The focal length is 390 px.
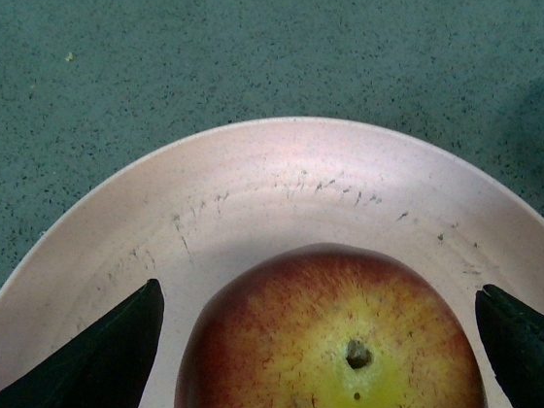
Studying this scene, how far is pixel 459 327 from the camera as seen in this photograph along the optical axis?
0.281 ft

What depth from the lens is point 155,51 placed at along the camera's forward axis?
0.263 meters

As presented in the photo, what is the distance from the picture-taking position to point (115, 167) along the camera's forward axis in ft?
0.685

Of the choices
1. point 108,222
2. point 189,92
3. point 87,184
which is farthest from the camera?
point 189,92

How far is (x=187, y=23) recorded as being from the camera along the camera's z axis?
0.909 ft

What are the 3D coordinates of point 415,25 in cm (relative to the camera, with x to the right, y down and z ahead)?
(9.4, -11.7, 25.5)

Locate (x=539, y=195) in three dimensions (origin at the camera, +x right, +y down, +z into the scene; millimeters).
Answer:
(126, -4, 178)

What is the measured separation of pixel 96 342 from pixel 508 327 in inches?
3.48

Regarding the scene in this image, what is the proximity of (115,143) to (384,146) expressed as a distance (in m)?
0.146

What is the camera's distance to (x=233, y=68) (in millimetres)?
245

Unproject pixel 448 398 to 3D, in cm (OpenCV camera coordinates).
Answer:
(3.5, 3.8, 7.4)

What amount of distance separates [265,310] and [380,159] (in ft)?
0.366

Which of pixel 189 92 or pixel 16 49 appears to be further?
pixel 16 49

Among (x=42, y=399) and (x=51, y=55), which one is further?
(x=51, y=55)

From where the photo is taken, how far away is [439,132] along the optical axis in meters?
0.204

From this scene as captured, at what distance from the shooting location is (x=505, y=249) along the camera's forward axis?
15.1 cm

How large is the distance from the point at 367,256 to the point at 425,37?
0.685 feet

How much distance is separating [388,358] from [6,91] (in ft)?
0.925

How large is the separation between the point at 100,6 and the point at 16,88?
9.6cm

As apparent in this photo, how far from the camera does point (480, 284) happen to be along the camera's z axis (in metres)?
0.153

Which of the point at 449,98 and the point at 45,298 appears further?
the point at 449,98

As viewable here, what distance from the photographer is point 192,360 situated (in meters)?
0.087

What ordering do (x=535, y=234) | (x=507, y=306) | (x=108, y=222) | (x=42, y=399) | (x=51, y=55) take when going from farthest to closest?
1. (x=51, y=55)
2. (x=108, y=222)
3. (x=535, y=234)
4. (x=507, y=306)
5. (x=42, y=399)
